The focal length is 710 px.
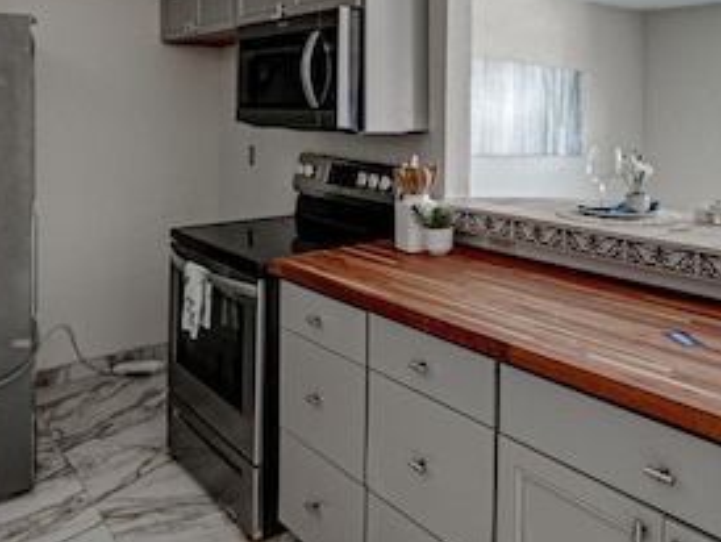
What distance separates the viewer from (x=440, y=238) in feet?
7.75

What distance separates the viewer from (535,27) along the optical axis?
5.21m

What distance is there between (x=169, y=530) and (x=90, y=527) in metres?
0.26

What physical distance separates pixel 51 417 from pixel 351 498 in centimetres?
189

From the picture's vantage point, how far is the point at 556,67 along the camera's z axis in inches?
213

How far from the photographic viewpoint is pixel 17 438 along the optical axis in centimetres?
279

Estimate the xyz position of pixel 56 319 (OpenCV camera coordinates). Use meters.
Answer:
(-1.40, 0.17, 3.75)

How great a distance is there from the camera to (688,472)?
1.15 meters

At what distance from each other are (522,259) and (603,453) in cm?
102

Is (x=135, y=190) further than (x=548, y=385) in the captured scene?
Yes

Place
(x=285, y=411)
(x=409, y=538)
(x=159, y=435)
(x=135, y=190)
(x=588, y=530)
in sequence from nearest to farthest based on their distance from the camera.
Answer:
(x=588, y=530) → (x=409, y=538) → (x=285, y=411) → (x=159, y=435) → (x=135, y=190)

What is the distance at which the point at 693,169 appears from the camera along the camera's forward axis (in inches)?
227

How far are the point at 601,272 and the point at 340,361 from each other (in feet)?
2.53

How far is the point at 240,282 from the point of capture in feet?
7.62

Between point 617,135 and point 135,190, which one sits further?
point 617,135

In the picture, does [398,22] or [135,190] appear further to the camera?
[135,190]

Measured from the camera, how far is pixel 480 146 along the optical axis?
5.18 metres

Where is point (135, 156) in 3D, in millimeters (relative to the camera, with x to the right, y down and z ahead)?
(-1111, -623, 3780)

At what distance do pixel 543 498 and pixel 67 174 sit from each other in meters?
2.94

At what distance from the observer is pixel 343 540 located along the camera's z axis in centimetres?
211

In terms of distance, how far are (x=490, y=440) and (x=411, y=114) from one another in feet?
4.41

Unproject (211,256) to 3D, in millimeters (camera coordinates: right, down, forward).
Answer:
(-470, -76, 2499)

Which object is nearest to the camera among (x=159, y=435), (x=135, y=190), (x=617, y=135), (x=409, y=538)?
(x=409, y=538)
